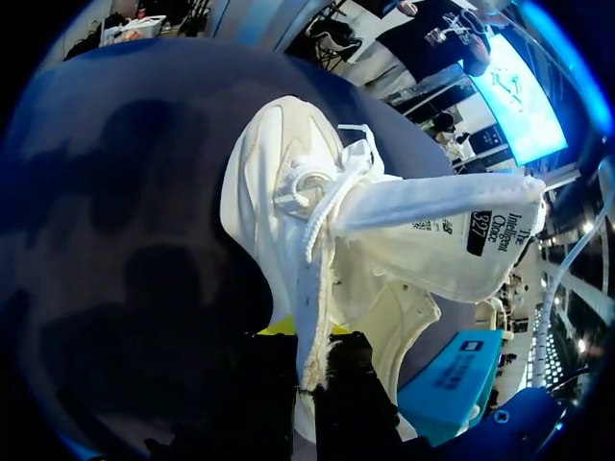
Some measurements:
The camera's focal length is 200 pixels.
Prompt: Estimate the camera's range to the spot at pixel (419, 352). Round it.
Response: Roughly 29 centimetres from the viewpoint.

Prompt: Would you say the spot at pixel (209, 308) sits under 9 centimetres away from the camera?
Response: no

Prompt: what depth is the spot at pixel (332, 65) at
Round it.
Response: Approximately 159 centimetres.

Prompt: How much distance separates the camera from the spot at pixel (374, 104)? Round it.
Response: I'd estimate 40 centimetres.

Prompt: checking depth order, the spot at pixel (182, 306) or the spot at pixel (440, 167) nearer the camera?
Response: The spot at pixel (182, 306) is closest.

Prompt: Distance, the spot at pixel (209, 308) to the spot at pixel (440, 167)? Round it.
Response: Somewhere around 73 centimetres.

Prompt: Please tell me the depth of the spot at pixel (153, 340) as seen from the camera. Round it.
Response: That's 12 centimetres.

